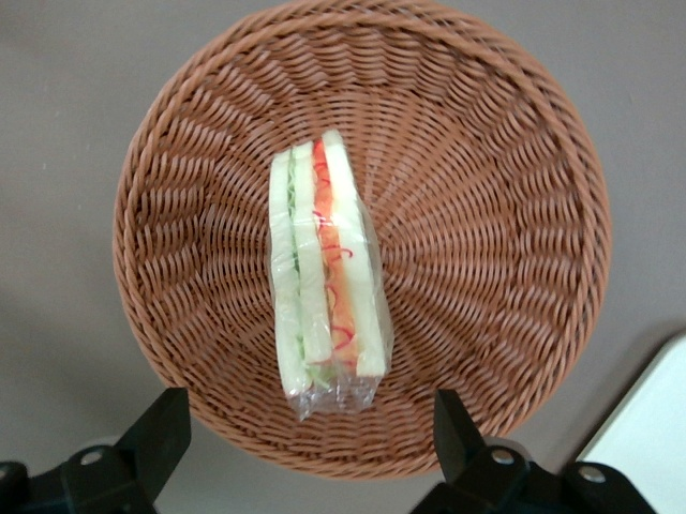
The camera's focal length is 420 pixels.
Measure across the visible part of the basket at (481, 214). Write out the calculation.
True span ~ 28.8 cm
Edges: (113, 239), (611, 239)
Span in the image = 611 - 113 = 498 px
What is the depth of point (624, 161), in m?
0.278
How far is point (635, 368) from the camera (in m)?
0.309
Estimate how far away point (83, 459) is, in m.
0.102
